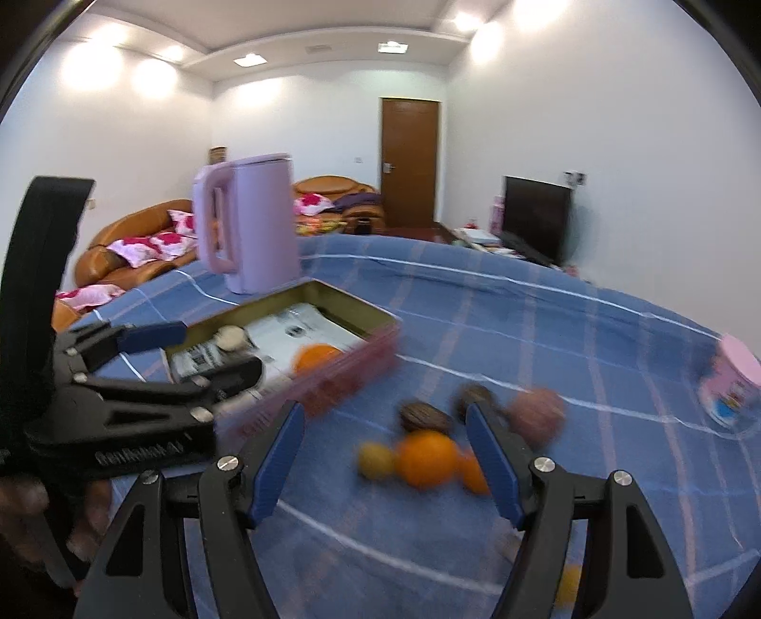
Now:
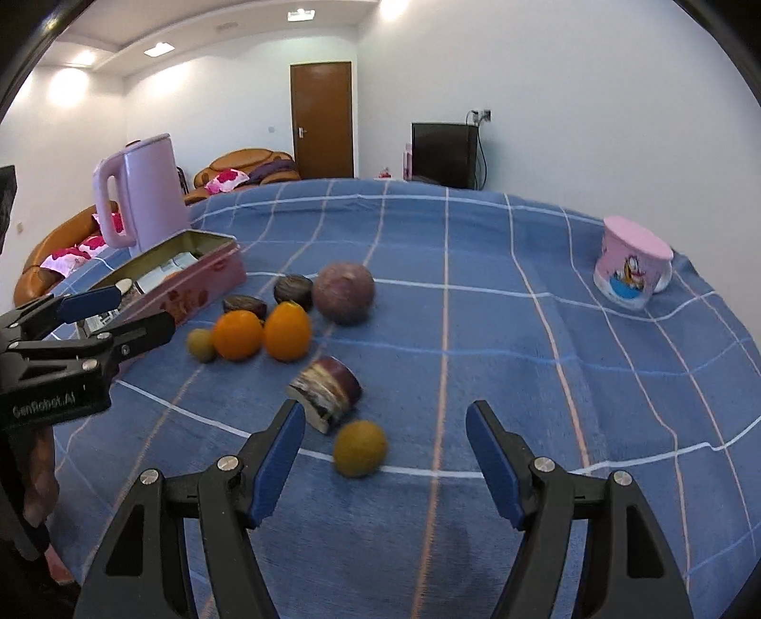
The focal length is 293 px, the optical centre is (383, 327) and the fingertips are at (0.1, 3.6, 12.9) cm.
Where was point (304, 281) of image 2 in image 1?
[487, 393]
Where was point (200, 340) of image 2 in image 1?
[379, 460]
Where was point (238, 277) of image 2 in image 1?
[392, 363]
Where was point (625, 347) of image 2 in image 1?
[722, 470]
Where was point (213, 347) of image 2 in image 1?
[399, 473]
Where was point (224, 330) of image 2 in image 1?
[416, 457]
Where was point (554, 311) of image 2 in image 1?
[681, 439]
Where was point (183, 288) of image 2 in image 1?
[339, 377]
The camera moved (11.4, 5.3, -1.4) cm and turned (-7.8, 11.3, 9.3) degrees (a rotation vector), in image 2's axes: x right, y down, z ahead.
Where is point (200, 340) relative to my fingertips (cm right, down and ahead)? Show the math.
Match in image 1: (379, 460)
Lens distortion: too large to triangulate
Estimated depth ≈ 19.0 cm
Right of the camera ≈ -13.9 cm
Down from the camera ≈ 0.9 cm
Offset = (right, down, depth) − fingertips = (-13.9, 0.9, 19.0) − (0.1, 3.6, 12.9) = (-14.0, -2.7, 6.1) cm
Is that point where the fingertips would close? no
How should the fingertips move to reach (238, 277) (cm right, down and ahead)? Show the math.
Match in image 1: (392, 363)
Lens distortion: too large to triangulate
Estimated depth ≈ 28.6 cm
Right of the camera ≈ -15.7 cm
Down from the camera ≈ -5.4 cm
Offset = (right, down, depth) − fingertips = (-15.7, -5.4, 28.6) − (0.1, 3.6, 12.9) = (-15.8, -9.0, 15.7) cm
Is that point where the fingertips would close? no
